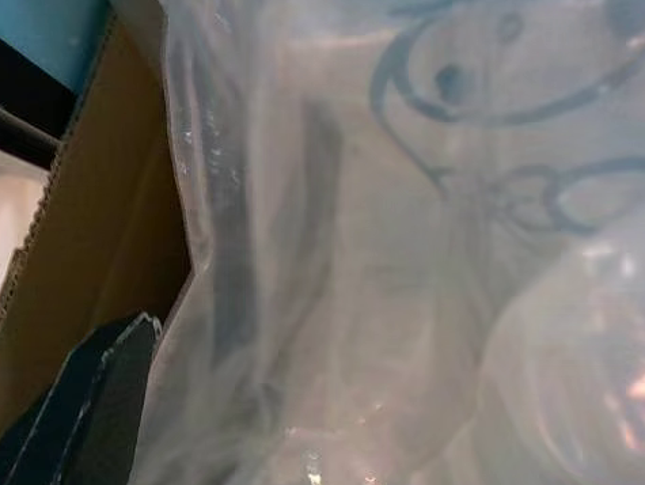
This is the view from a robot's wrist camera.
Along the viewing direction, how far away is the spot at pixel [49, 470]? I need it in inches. 2.5 in
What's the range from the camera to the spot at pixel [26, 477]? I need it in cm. 6.3 cm
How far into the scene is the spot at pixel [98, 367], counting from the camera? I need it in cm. 8.0 cm
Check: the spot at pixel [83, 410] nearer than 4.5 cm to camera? nope
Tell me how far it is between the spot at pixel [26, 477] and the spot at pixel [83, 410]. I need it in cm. 1.1 cm
